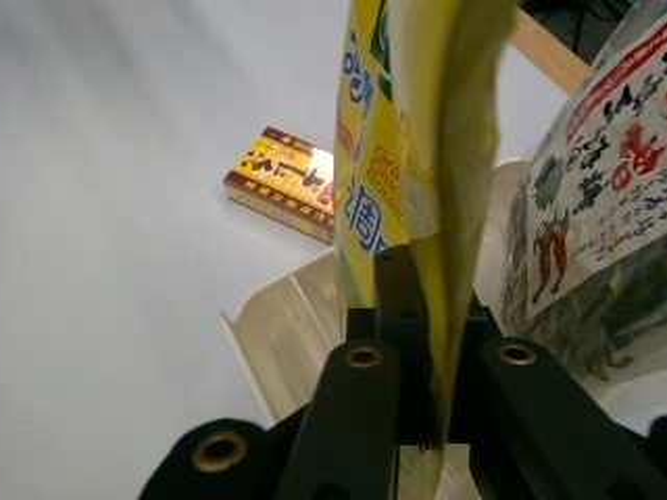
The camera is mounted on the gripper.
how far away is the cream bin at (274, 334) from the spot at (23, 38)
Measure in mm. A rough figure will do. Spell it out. Three hundred sixty-six millimetres.
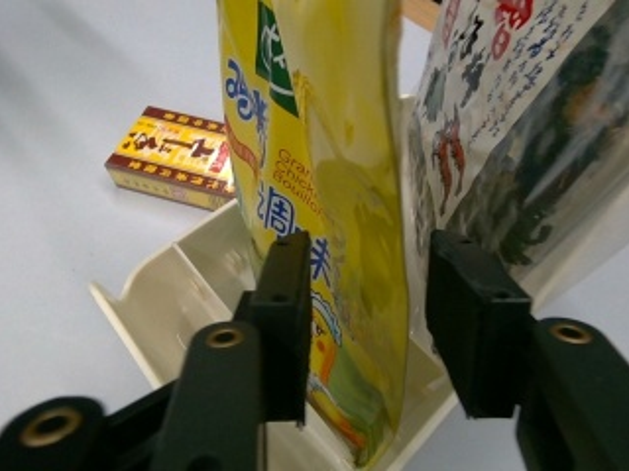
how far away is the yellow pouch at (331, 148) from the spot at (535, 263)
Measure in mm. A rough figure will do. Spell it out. Eighty-three millimetres.
